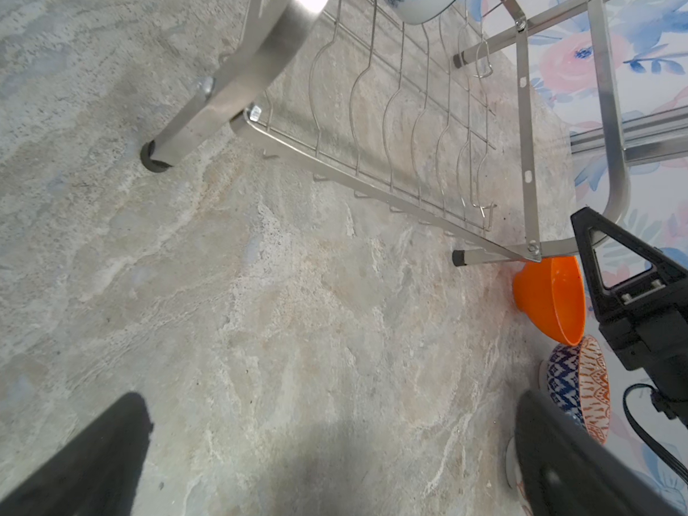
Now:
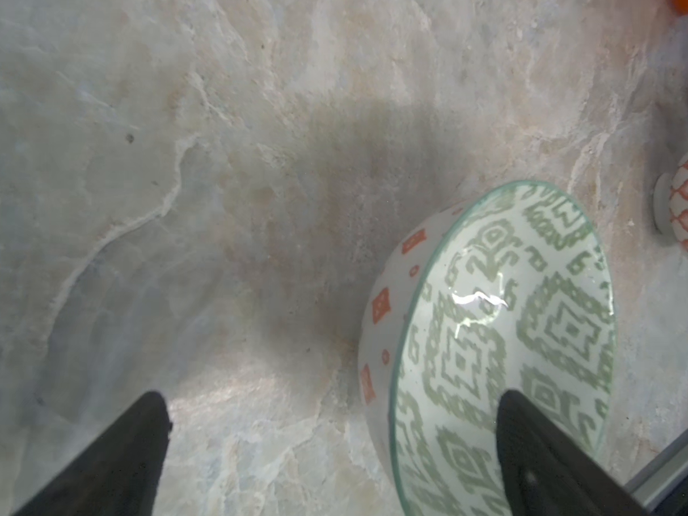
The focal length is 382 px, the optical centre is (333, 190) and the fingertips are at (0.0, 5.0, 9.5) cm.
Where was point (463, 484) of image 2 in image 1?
out of view
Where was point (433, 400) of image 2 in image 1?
out of view
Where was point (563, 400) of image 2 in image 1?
out of view
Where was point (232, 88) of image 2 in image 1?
[228, 435]
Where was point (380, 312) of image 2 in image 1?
out of view
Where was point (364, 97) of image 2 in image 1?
[307, 423]
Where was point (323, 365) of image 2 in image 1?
out of view
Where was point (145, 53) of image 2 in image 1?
[183, 422]
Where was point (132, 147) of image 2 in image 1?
[161, 492]
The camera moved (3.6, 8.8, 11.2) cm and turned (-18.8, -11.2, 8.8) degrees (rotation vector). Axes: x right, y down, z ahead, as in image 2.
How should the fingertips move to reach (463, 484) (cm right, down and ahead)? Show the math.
In image 1: out of view, so can't triangulate
Depth by eye: about 14.1 cm
Right of the camera: about 4.8 cm
Down from the camera: about 10.2 cm
From the fingertips = (right, down, depth) - fingertips = (4.8, 10.2, 14.1) - (0.0, 5.0, 9.5) = (4.8, 5.2, 4.6) cm
Is that point where the fingertips would close? no
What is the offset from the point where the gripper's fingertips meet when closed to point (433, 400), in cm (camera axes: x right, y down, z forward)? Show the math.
In image 1: out of view, so can't triangulate
Depth by eye: about 15.9 cm
Right of the camera: about 4.2 cm
Down from the camera: about 8.2 cm
From the fingertips = (right, down, depth) - fingertips = (4.2, 8.2, 15.9) - (0.0, 5.0, 9.5) = (4.2, 3.2, 6.4) cm
Is that point where the fingertips would close? no
